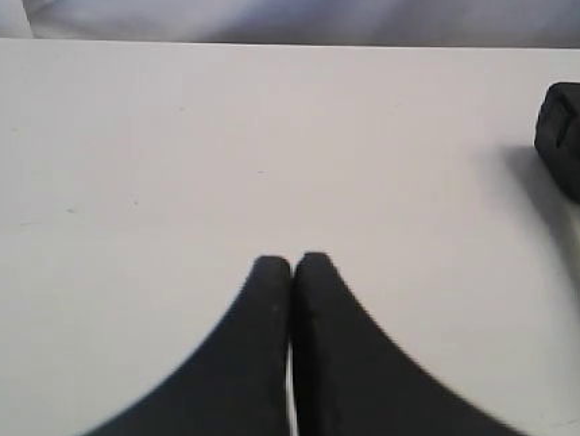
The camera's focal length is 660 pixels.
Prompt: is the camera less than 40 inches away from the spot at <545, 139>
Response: yes

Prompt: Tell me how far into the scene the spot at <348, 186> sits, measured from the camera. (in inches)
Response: 18.7 inches

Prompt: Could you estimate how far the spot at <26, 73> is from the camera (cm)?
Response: 61.7 centimeters

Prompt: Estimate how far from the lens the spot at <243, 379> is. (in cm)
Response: 7.7 centimeters

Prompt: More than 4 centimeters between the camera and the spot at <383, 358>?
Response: yes

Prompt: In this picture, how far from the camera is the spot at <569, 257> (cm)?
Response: 41.8 centimeters

